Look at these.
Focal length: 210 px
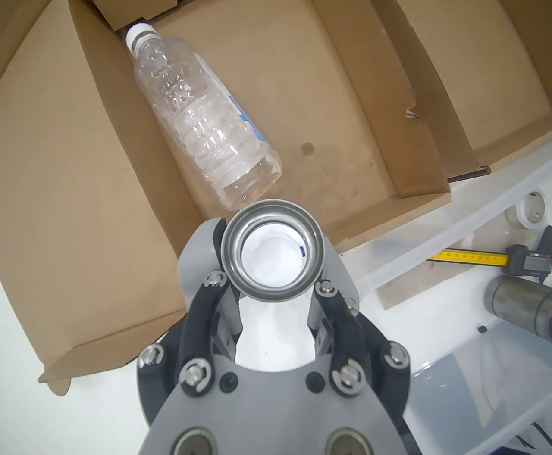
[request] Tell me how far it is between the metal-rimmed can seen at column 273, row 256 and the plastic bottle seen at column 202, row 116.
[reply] 12.9cm
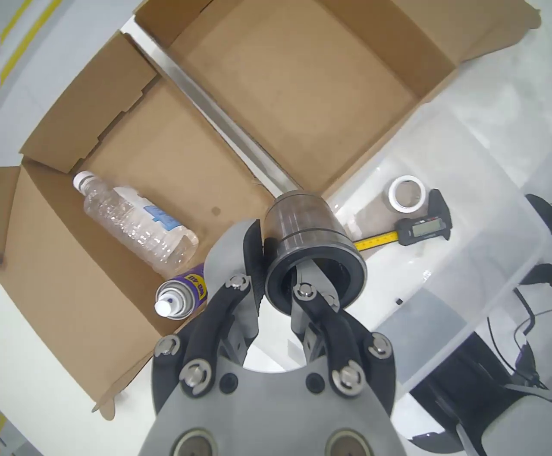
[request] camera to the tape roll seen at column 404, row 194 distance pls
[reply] 27.8cm
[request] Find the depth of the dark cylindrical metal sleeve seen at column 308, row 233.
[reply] 11.1cm
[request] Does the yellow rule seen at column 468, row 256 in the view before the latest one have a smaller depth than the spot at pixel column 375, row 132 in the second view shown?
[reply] yes
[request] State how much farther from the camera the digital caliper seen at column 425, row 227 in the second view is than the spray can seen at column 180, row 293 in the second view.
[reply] 6.1cm
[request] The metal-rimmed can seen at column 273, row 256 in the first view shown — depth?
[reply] 10.3cm
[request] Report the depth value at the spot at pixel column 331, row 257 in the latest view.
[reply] 10.9cm
